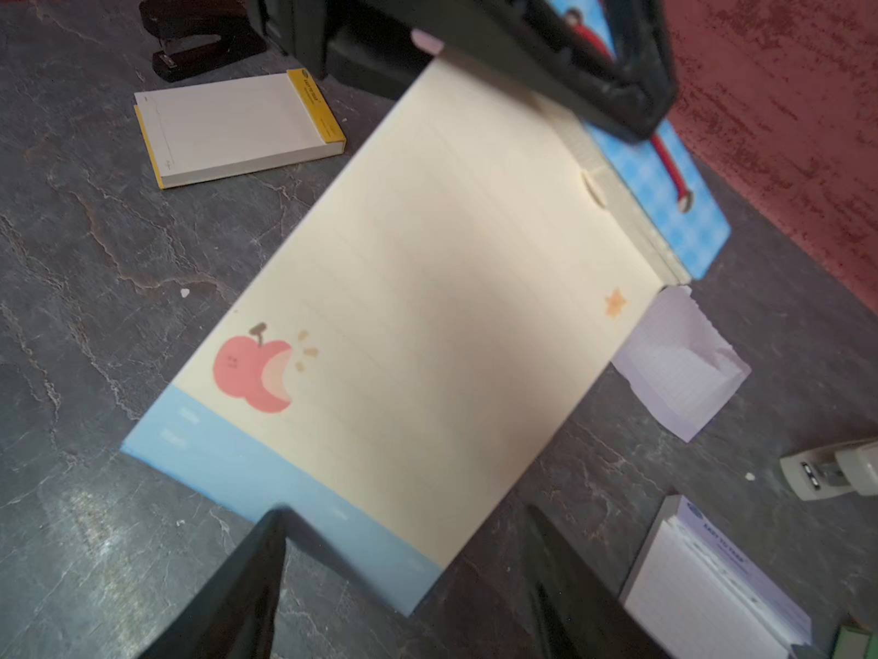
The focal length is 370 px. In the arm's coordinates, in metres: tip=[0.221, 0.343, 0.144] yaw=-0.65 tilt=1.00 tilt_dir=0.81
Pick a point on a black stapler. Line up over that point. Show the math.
Black stapler: pixel (203, 31)
Spot straight below the gripper: (398, 533)
Gap right in the picture ≈ -0.159 m
Gap up in the picture ≈ 0.360 m
Picture right, in the arm's axes = (cos(yaw), sin(yaw)) = (cos(-0.65), sin(-0.65)) = (0.796, -0.605)
Picture up, in the arm's axes = (-sin(yaw), cos(yaw)) = (0.605, 0.796)
Move = gap right * picture right + gap up * picture up = -0.159 * (0.796, -0.605) + 0.360 * (0.605, 0.796) = (0.091, 0.383) m
New position = tip + move = (0.221, 0.343) + (0.091, 0.383) = (0.312, 0.726) m
Length of the move = sqrt(0.091^2 + 0.383^2) = 0.394 m
Lined up before the move (within 0.02 m)? 0.394 >= 0.02, so no
